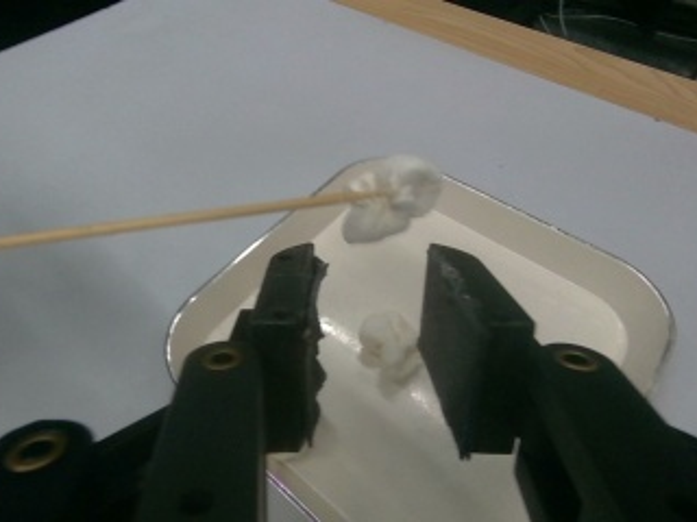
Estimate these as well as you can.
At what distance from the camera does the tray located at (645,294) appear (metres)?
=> 0.188 metres
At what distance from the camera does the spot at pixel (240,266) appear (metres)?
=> 0.196 metres
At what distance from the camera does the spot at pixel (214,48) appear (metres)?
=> 0.342 metres
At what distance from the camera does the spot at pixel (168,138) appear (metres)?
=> 0.277 metres
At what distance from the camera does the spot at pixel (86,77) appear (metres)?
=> 0.320 metres
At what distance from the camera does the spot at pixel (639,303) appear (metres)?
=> 0.190 metres
